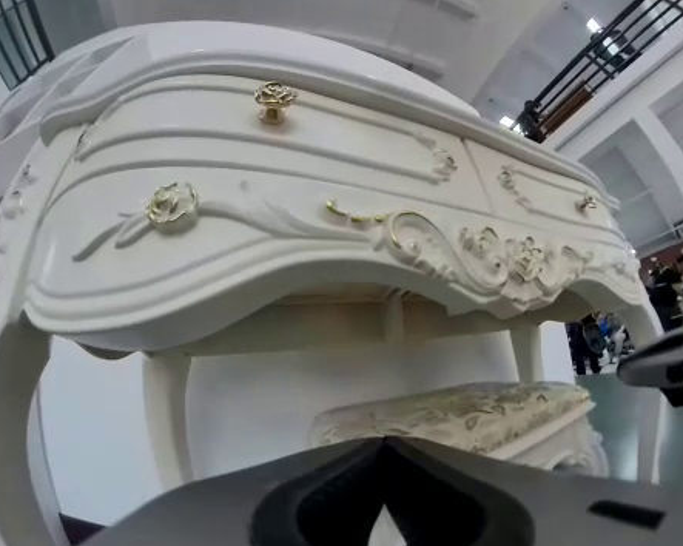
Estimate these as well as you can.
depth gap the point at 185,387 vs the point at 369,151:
21.6 centimeters
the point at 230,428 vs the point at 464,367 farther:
the point at 464,367
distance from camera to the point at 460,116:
23.5 centimeters
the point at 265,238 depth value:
12.3 centimeters
